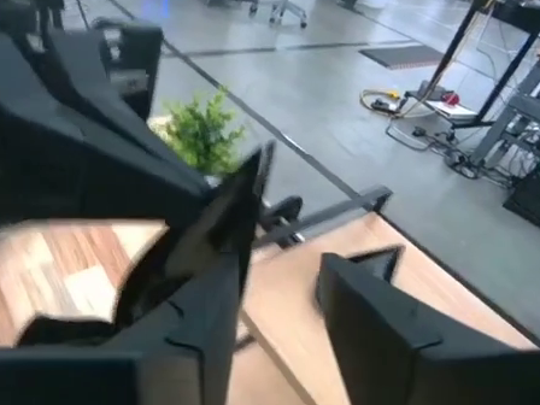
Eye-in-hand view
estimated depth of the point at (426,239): 217.1 centimeters
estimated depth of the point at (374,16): 544.1 centimeters
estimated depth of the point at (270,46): 393.8 centimeters
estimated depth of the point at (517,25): 285.5 centimeters
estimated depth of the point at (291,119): 283.0 centimeters
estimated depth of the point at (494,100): 320.0 centimeters
